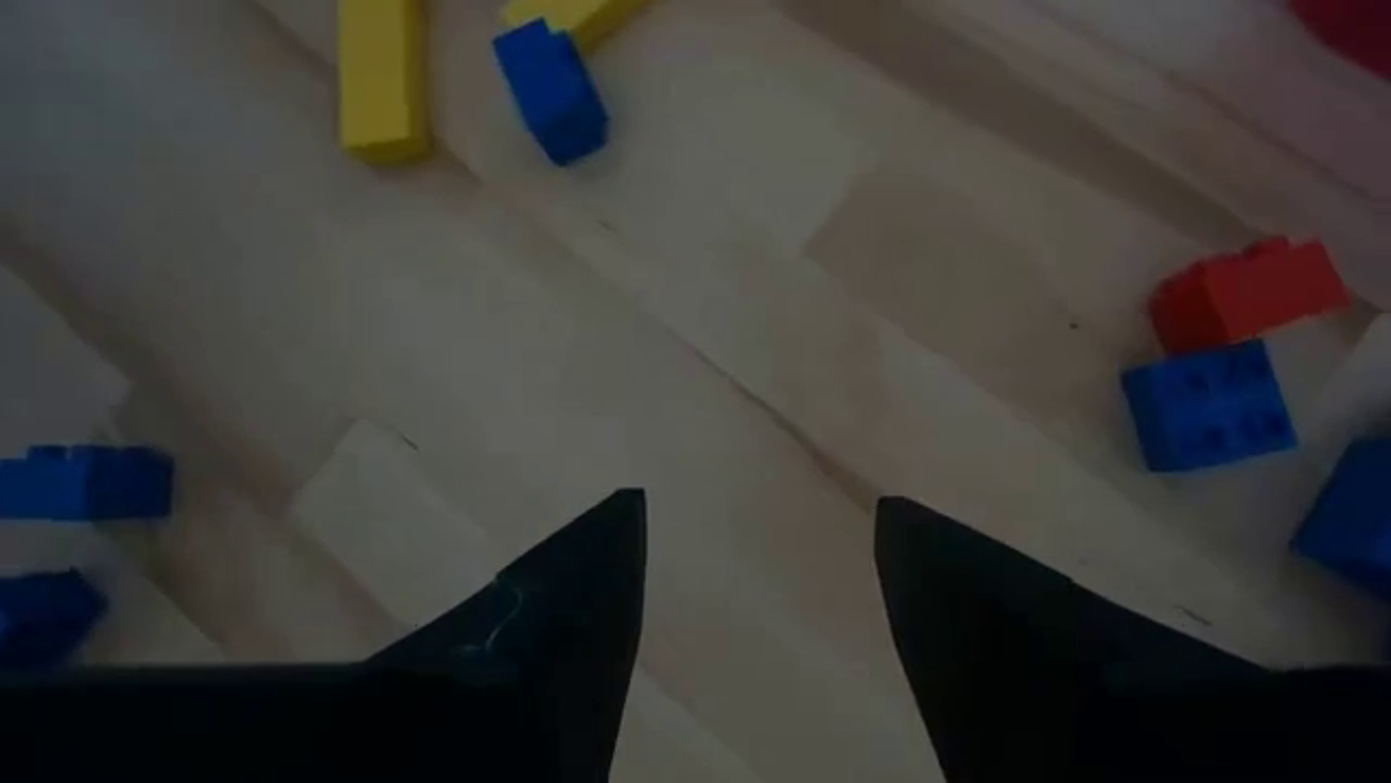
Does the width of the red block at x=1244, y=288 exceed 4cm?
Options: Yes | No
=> No
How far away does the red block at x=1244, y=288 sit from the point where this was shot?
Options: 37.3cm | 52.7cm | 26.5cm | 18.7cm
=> 18.7cm
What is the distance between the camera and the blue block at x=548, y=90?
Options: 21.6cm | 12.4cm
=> 21.6cm
